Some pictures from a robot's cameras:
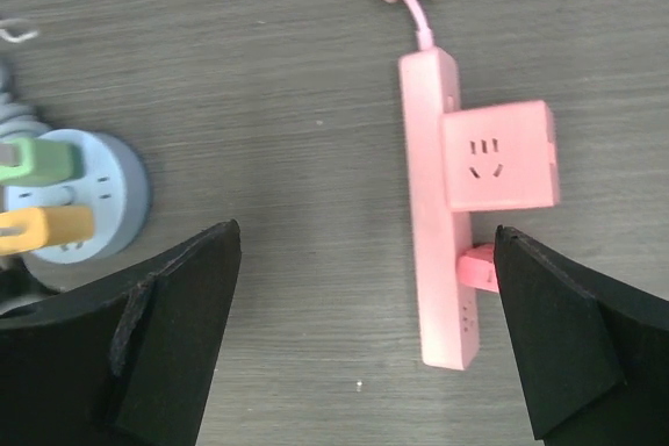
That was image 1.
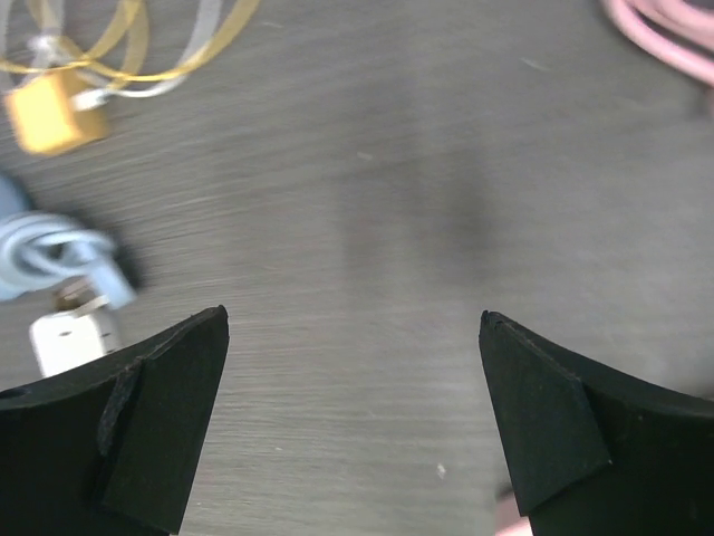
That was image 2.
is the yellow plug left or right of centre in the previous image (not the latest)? left
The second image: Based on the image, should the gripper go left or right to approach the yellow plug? left
